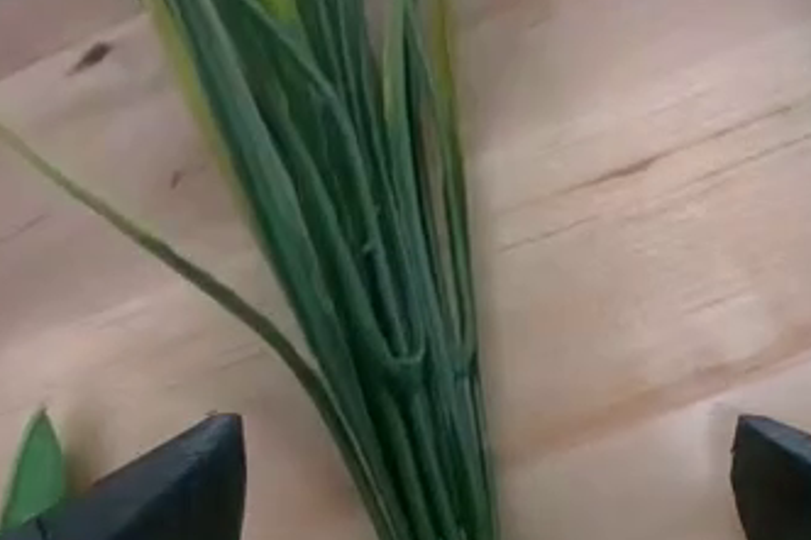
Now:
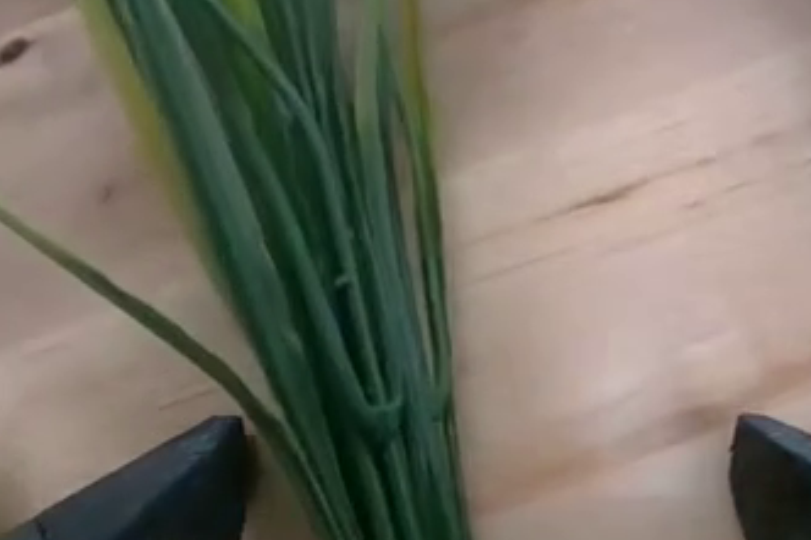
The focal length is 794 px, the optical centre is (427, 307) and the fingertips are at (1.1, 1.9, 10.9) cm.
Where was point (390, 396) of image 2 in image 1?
[413, 352]
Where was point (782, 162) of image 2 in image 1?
[803, 130]
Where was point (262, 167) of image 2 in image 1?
[298, 150]
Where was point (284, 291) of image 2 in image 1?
[318, 260]
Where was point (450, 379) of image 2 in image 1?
[475, 338]
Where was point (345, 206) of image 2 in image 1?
[372, 183]
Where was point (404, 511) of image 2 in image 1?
[428, 458]
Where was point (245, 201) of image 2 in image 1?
[284, 181]
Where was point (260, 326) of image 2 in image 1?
[297, 291]
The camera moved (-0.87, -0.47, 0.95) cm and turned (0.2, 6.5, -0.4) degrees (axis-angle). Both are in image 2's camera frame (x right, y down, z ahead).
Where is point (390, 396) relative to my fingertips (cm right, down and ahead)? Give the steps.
Same point in image 1: (413, 352)
Lens distortion: small
With the camera's turn undone = (413, 352) rotated by (-0.2, -6.5, 0.4) degrees = (322, 355)
Disparity in x = 322 - 390 = -68 px
Pixels from centre = 322 - 427 = -105 px
Depth = (focal length * move right - pixels from centre * move ahead) / disparity = (794 * (-0.87) - (-105) * 0.95) / (-68) = (-690.78 - (-99.75)) / (-68) = -591.03 / (-68) = 8.7 cm
Right of the camera = (x - centre x) * depth / focal length = (390 - 427) * 8.7 / 794 = -0.4 cm
Down from the camera = (y - centre y) * depth / focal length = (396 - 307) * 8.7 / 794 = 1.0 cm
From the fingertips = (right, down, depth) - fingertips = (-0.4, 1.0, 8.7) - (1.1, 1.9, 10.9) = (-1.5, -0.9, -2.2) cm
If I closed now, would that point be between the fingertips? maybe
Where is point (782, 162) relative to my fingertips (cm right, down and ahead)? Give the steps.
Same point in image 1: (803, 130)
Lens distortion: small
With the camera's turn undone = (803, 130) rotated by (-0.2, -6.5, 0.4) degrees = (699, 143)
Disparity in x = 699 - 782 = -83 px
Pixels from centre = 699 - 427 = 272 px
Depth = (focal length * move right - pixels from centre * move ahead) / disparity = (794 * (-0.87) - 272 * 0.95) / (-83) = (-690.78 - 258.4) / (-83) = -949.18 / (-83) = 11.4 cm
Right of the camera = (x - centre x) * depth / focal length = (782 - 427) * 11.4 / 794 = 5.1 cm
Down from the camera = (y - centre y) * depth / focal length = (162 - 307) * 11.4 / 794 = -2.1 cm
From the fingertips = (right, down, depth) - fingertips = (5.1, -2.1, 11.4) - (1.1, 1.9, 10.9) = (4.0, -4.0, 0.5) cm
If I closed now, would that point be between the fingertips? no
